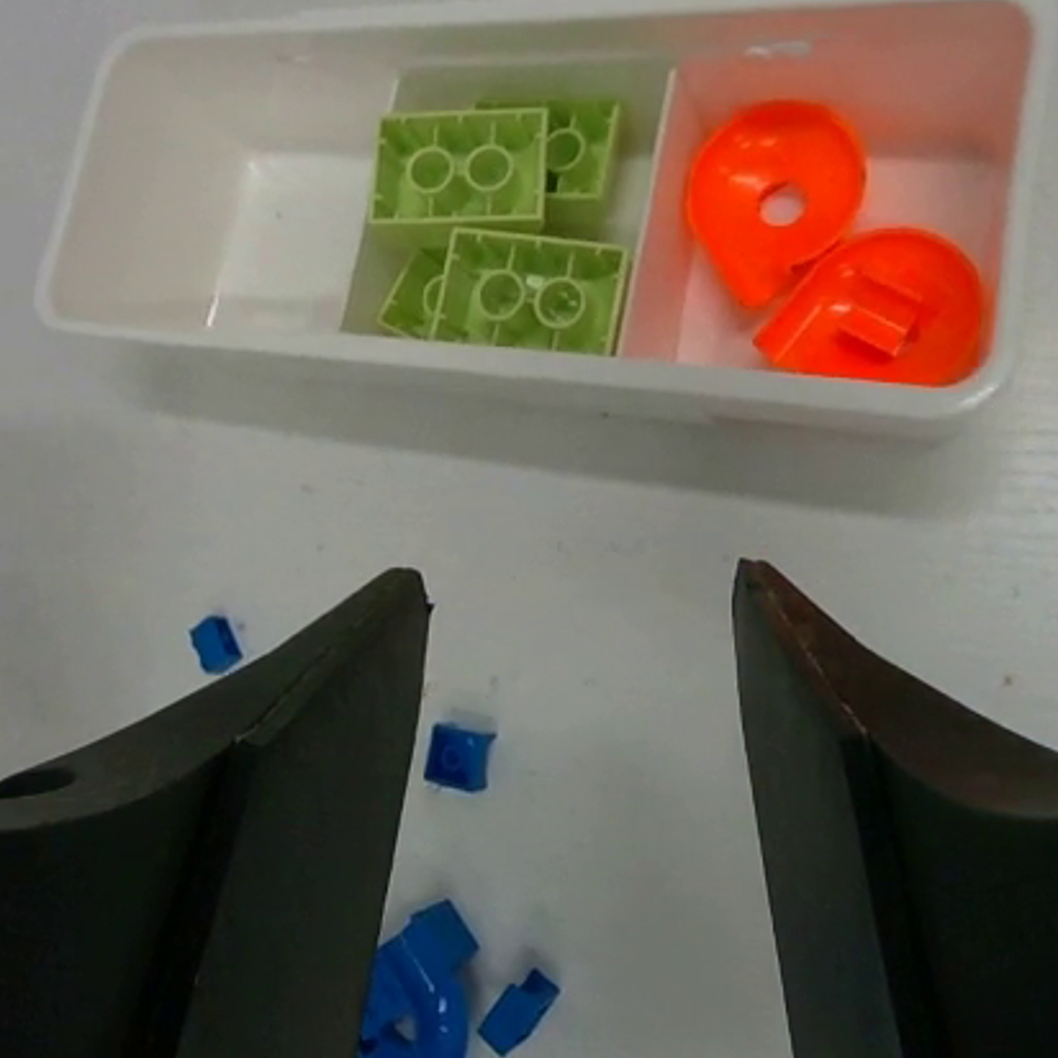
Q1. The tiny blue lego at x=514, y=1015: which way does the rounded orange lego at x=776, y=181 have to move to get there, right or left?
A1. Left

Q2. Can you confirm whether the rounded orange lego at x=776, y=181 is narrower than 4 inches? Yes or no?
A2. Yes

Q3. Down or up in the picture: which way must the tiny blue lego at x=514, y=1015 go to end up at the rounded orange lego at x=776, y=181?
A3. Up

